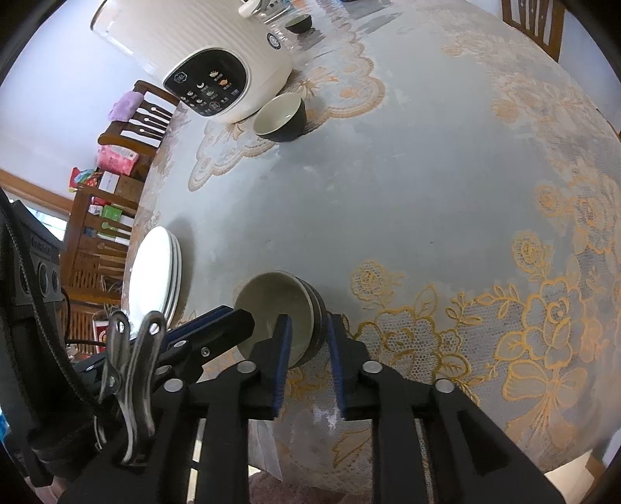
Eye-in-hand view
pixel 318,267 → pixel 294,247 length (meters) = 0.03
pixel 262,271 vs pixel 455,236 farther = pixel 262,271
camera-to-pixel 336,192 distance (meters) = 0.18
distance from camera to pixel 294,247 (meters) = 0.19
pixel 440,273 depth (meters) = 0.13
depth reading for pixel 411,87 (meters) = 0.17
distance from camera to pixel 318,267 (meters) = 0.18
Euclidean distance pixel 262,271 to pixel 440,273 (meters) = 0.14
